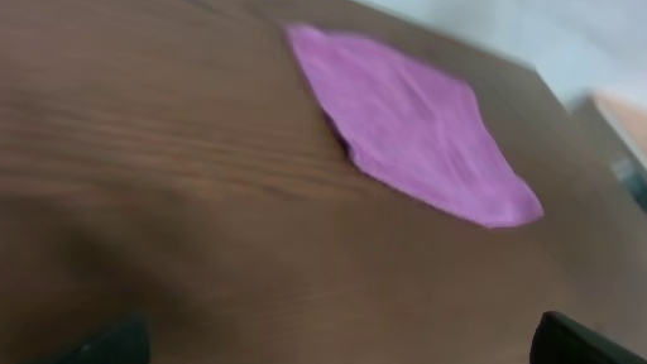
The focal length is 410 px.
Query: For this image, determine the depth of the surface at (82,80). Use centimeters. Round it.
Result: 29 cm
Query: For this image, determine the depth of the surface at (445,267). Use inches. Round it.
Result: 15 in
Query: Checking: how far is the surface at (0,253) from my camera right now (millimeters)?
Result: 205 mm
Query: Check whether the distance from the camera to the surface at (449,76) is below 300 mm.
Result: No
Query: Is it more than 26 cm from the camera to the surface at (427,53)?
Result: Yes
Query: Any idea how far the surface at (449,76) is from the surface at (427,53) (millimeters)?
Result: 52 mm
